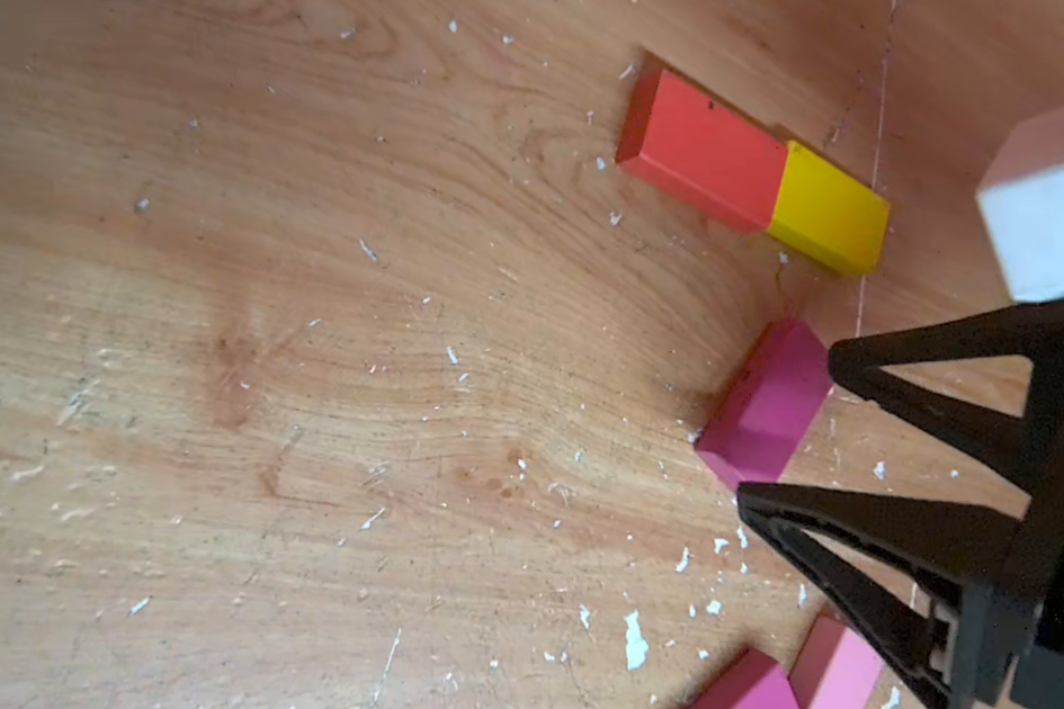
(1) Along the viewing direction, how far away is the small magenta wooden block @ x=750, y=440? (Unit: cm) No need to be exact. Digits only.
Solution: 27
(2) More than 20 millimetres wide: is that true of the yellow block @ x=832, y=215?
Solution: Yes.
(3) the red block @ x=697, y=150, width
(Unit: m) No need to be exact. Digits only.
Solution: 0.03
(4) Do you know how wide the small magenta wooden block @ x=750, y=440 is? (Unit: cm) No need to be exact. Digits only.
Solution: 3
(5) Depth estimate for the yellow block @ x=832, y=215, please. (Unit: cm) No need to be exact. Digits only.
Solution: 28
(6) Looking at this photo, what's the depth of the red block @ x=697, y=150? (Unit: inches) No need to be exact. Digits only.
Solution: 10
